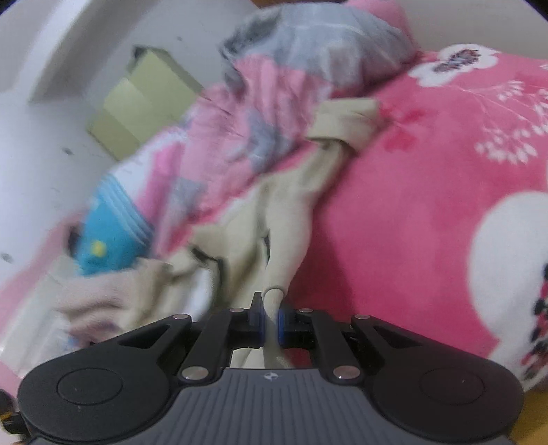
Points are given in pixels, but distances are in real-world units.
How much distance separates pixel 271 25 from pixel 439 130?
0.667m

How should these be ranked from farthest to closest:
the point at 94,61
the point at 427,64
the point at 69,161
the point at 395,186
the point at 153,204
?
the point at 94,61
the point at 69,161
the point at 153,204
the point at 427,64
the point at 395,186

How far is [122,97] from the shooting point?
184.6cm

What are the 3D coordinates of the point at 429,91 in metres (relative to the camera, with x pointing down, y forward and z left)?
(-0.246, 0.371, -0.286)

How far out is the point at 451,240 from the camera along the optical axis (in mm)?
169

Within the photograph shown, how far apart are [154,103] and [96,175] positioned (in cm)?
82.0

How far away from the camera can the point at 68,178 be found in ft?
5.132

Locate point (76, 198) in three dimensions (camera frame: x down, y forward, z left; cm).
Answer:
(-20.4, 155.5, 151.1)

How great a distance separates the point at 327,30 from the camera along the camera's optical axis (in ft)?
1.656

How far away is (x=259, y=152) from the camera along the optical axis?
61.3 cm

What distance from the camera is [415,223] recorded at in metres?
0.209

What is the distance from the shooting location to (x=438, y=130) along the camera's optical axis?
27.8 cm

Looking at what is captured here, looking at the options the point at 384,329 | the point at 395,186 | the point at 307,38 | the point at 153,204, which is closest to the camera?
the point at 384,329

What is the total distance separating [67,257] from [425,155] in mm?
1699

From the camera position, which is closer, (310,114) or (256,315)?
(256,315)

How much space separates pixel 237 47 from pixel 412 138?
66.3 cm

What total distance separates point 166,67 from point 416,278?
7.897 ft

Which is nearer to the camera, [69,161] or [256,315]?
[256,315]

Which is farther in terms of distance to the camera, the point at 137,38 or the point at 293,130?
the point at 137,38

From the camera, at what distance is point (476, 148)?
20.5 cm

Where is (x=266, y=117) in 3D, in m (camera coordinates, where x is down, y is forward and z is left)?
(-0.255, 0.590, 0.019)

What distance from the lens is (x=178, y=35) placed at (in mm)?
1957

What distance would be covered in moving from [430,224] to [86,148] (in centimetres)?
265.5
